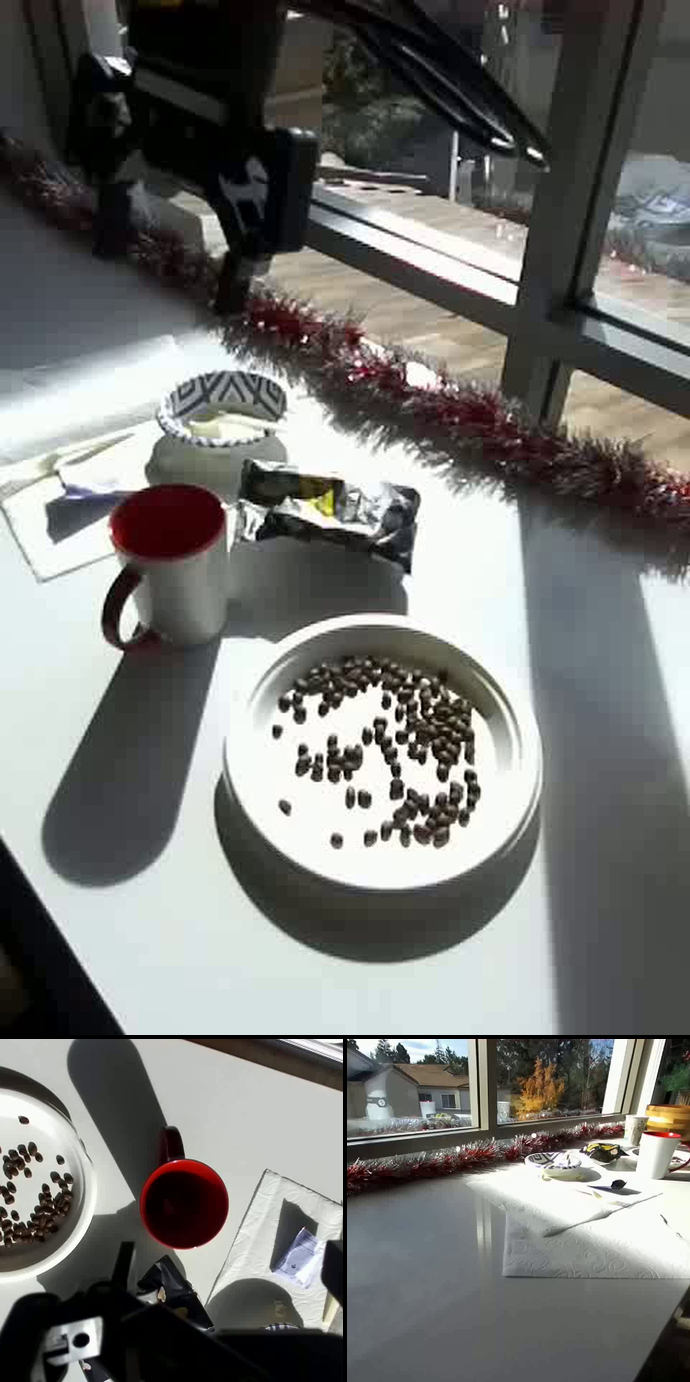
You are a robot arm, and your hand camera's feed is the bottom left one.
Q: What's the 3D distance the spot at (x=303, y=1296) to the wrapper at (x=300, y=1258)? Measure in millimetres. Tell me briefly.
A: Between the spot at (x=303, y=1296) and the wrapper at (x=300, y=1258), the distance is 59 millimetres.
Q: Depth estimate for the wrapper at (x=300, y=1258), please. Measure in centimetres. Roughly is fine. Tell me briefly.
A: The z-distance from the camera to the wrapper at (x=300, y=1258) is 46 centimetres.
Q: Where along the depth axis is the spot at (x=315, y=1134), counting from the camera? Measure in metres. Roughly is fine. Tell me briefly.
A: From where the picture was taken, the spot at (x=315, y=1134) is about 0.47 metres away.
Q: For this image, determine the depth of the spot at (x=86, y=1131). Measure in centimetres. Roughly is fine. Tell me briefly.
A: From the viewpoint of this photo, the spot at (x=86, y=1131) is 42 centimetres away.
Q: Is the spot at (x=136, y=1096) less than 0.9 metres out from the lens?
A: yes
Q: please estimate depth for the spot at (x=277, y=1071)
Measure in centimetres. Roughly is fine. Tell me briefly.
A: Along the camera's viewing axis, the spot at (x=277, y=1071) is 46 centimetres out.
